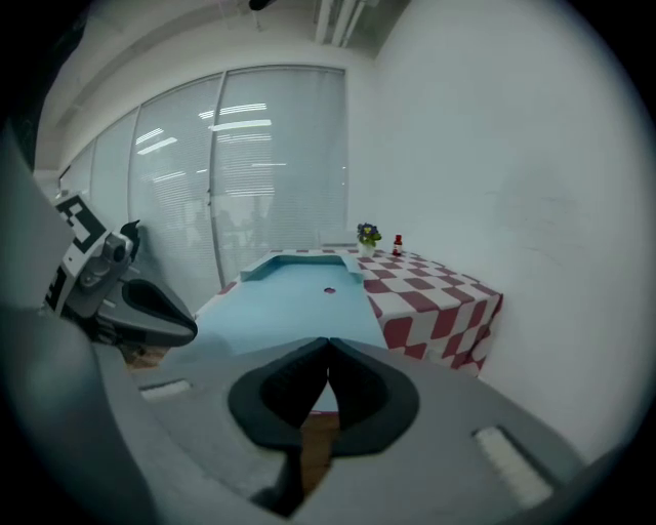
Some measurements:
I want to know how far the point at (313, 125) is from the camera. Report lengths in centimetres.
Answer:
99.2
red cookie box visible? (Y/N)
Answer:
N
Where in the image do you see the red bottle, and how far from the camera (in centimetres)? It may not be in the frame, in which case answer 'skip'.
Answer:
(397, 243), 75.2 centimeters
